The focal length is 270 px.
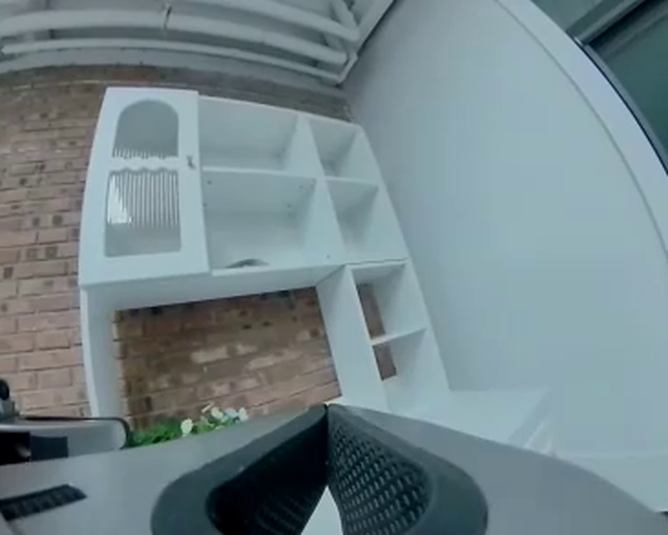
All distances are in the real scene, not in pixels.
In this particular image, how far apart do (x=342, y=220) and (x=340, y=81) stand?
1.01m

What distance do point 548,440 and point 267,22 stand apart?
2052 millimetres

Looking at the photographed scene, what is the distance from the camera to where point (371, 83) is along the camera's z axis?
1459 millimetres

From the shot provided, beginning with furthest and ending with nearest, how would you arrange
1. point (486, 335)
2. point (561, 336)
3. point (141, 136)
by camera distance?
1. point (486, 335)
2. point (561, 336)
3. point (141, 136)

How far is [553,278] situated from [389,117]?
110.5 cm

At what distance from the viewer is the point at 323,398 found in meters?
0.96

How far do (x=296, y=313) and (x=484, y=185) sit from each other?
34.71 inches

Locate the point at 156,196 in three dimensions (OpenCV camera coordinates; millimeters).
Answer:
(-464, -188, 639)

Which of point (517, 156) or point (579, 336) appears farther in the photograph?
point (517, 156)

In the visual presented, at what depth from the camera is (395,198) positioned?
53.74 inches

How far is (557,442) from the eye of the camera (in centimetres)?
53.5

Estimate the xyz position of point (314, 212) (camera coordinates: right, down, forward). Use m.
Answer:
(-0.066, -0.191, 0.947)

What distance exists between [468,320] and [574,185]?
0.64m

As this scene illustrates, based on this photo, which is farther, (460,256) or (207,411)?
(460,256)

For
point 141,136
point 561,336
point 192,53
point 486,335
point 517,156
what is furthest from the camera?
point 192,53

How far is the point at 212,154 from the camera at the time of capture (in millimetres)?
996

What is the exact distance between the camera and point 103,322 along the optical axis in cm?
60.0

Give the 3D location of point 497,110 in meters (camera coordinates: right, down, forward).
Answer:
(0.629, -0.610, 0.899)

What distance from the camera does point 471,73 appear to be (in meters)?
0.96

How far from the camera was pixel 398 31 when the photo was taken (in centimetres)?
124.2

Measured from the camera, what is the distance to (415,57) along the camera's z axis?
117.8 centimetres

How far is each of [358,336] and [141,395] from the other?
2.256 feet

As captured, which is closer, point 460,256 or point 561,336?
point 561,336
